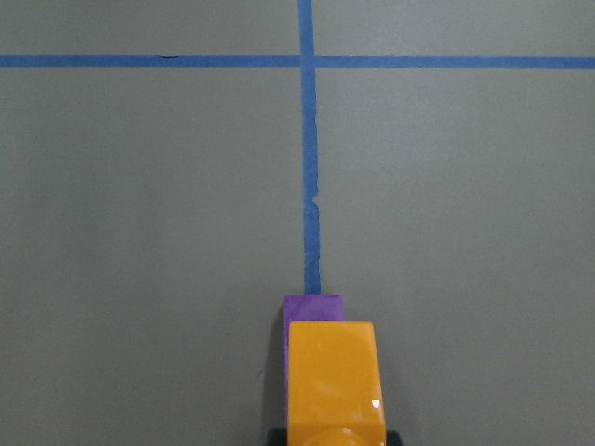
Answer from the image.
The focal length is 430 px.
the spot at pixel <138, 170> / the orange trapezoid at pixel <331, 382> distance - 186 mm
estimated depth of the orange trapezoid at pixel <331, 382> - 150 mm
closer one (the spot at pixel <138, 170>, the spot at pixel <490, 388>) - The spot at pixel <490, 388>
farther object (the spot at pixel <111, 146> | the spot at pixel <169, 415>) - The spot at pixel <111, 146>
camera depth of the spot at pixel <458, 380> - 235 mm
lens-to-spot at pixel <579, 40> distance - 311 mm
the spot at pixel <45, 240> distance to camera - 254 mm
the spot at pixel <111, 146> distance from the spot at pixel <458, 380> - 250 mm
